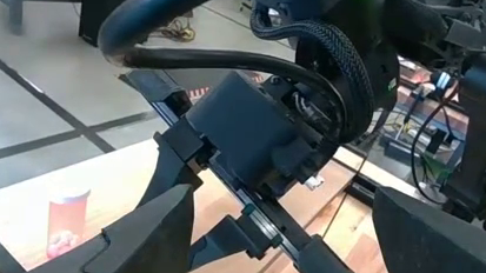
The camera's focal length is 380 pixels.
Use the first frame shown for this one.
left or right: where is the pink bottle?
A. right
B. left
B
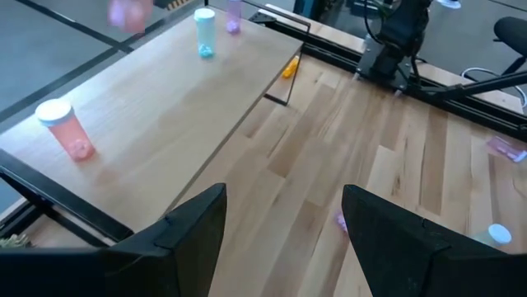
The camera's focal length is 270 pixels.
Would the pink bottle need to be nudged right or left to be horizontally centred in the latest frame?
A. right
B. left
A
